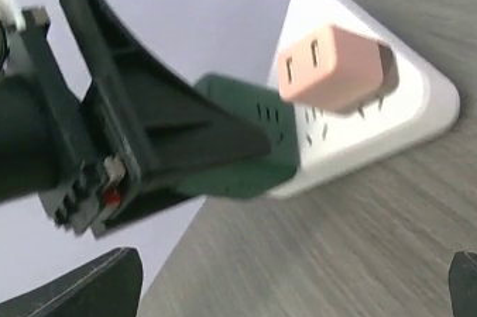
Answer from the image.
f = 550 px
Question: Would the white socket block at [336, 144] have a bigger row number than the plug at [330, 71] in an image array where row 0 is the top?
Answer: Yes

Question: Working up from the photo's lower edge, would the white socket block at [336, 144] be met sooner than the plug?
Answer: Yes

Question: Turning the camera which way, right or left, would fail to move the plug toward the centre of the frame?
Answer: Left

